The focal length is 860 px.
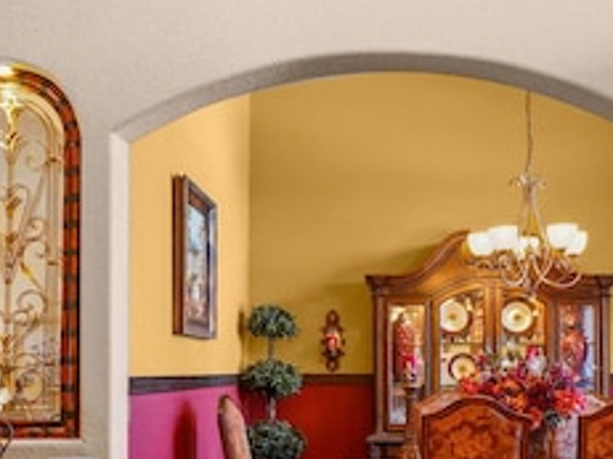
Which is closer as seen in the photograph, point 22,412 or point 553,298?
point 22,412

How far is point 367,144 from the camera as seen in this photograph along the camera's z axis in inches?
284

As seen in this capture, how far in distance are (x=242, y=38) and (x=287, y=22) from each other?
0.53ft

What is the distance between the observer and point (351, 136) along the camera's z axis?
725 centimetres

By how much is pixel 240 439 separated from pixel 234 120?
9.53 ft

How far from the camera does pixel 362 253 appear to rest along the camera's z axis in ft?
23.1

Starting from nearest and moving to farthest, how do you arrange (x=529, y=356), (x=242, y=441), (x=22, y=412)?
(x=22, y=412), (x=242, y=441), (x=529, y=356)

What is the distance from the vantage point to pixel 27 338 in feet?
10.1

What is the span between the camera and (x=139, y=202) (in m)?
4.07

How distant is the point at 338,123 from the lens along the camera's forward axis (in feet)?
23.9

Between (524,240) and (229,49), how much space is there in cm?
319

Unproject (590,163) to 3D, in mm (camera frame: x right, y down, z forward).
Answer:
(2324, -528, 6993)

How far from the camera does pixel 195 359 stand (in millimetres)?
5102

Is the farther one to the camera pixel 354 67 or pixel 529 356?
pixel 529 356

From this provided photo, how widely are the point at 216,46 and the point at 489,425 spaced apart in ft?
6.39

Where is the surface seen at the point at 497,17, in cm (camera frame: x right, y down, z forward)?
(65, -71, 300)

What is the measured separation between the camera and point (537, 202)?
6.92m

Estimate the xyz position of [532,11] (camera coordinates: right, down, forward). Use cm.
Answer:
(77, -72, 299)

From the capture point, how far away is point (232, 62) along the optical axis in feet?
9.97

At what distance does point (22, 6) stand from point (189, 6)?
0.57m

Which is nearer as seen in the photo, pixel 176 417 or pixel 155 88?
pixel 155 88

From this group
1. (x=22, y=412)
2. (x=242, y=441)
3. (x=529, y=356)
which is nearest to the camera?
(x=22, y=412)

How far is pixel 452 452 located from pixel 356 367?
10.4 feet
